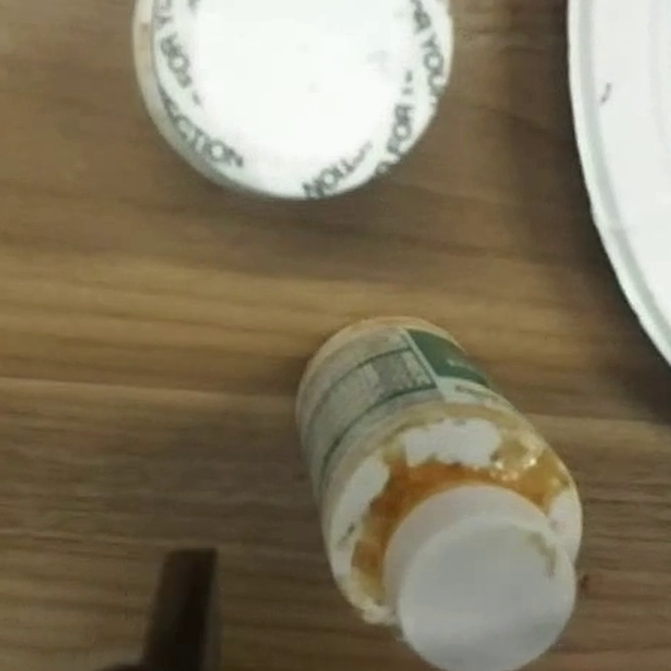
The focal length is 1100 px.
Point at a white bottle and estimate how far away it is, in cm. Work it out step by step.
Position in the image: (441, 480)
Endpoints: (338, 585), (523, 416)
Apparent size = sqrt((523 - 338)**2 + (585 - 416)**2) = 251 px
Real size ~ 3.9 cm
Distance = focal length * real size / apparent size = 1100 * 3.9 / 251 = 17.1 cm
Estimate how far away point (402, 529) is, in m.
0.159
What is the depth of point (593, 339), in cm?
24.5
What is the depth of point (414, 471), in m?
0.167
